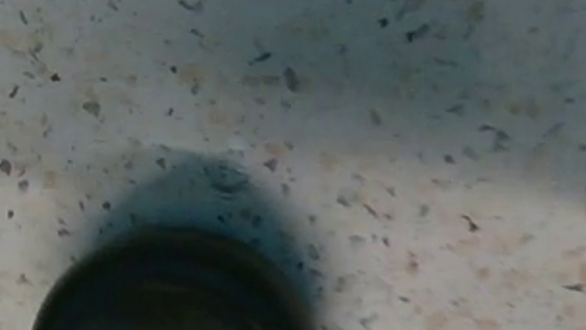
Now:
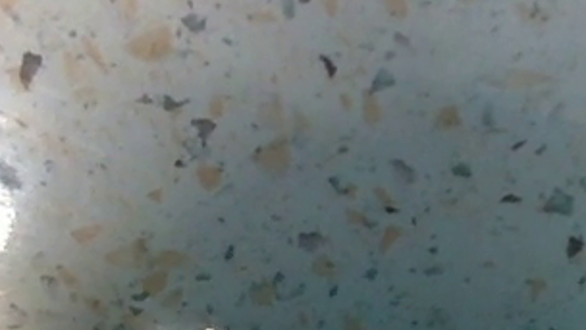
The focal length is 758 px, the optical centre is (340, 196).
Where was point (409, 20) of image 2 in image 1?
out of view
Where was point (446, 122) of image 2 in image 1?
out of view
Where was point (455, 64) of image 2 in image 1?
out of view
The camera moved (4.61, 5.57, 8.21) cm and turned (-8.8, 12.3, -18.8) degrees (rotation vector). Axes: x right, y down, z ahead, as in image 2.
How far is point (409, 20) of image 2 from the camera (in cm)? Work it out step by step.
Same point in image 1: out of view, so can't triangulate
Estimated depth ≈ 7.3 cm
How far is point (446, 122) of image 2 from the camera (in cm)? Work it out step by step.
Same point in image 1: out of view, so can't triangulate
Estimated depth ≈ 7.7 cm
